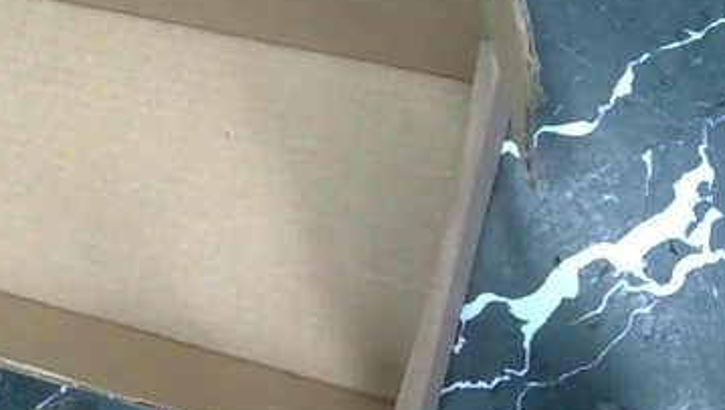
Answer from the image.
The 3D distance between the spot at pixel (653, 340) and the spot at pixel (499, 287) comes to 4.2 cm.
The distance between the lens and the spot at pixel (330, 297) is 24.1 cm.
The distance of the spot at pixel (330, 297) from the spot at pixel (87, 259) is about 7.4 cm.
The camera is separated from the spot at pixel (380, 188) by 24.2 cm.
